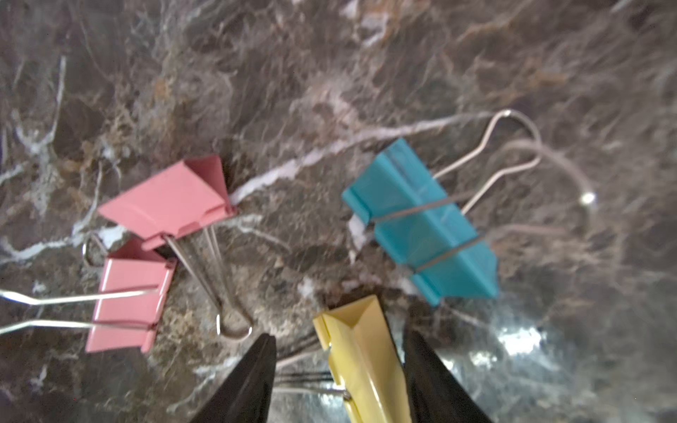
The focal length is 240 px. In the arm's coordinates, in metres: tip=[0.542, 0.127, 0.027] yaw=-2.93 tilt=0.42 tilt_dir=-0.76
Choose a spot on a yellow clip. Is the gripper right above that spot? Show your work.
Yellow clip: at (363, 358)
Going straight down, the gripper lands at: (337, 347)
Offset right in the image ≈ 0.012 m
Offset up in the image ≈ 0.003 m
Image right, in the arm's axes = (cos(yaw), sin(yaw)) = (cos(-2.93), sin(-2.93)) = (-0.978, -0.210)
Image up, in the arm's axes = (-sin(yaw), cos(yaw)) = (0.210, -0.978)
Move = offset right * image right + offset up * image up = 0.012 * (-0.978, -0.210) + 0.003 * (0.210, -0.978) = (-0.011, -0.005) m
Goal = tip + move = (0.542, 0.127) + (-0.011, -0.005) = (0.531, 0.122) m
Distance to move = sqrt((-0.011)^2 + (-0.005)^2) = 0.012 m
Lined up (within 0.02 m)? 0.012 < 0.02, so yes
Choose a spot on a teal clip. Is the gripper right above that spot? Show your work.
Teal clip: at (420, 219)
Going straight down, the gripper lands at: (337, 347)
Offset right in the image ≈ 0.028 m
Offset up in the image ≈ 0.051 m
Image right, in the arm's axes = (cos(yaw), sin(yaw)) = (cos(-2.93), sin(-2.93)) = (-0.978, -0.210)
Image up, in the arm's axes = (-sin(yaw), cos(yaw)) = (0.210, -0.978)
Move = offset right * image right + offset up * image up = 0.028 * (-0.978, -0.210) + 0.051 * (0.210, -0.978) = (-0.017, -0.056) m
Goal = tip + move = (0.542, 0.127) + (-0.017, -0.056) = (0.525, 0.071) m
Distance to move = sqrt((-0.017)^2 + (-0.056)^2) = 0.059 m
Lined up (within 0.02 m)? 0.059 >= 0.02, so no
